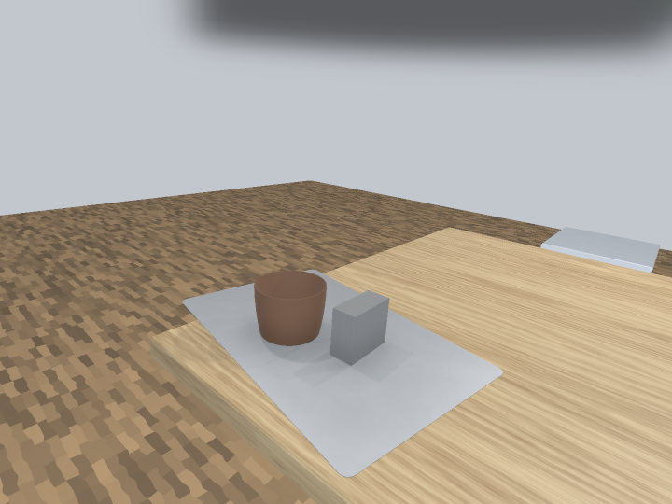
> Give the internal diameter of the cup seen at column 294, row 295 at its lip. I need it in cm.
8.6 centimetres
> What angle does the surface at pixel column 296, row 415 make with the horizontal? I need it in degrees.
0°
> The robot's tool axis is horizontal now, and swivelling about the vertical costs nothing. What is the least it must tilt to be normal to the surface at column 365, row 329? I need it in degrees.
0°
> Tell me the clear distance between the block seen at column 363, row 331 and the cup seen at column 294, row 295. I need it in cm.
2.9 centimetres
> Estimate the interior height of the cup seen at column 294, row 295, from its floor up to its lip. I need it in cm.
6.0 centimetres
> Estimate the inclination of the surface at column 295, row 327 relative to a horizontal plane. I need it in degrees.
84°
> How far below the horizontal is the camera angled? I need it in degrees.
19°
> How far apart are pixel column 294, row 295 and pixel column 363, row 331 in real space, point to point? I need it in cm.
13.2 centimetres
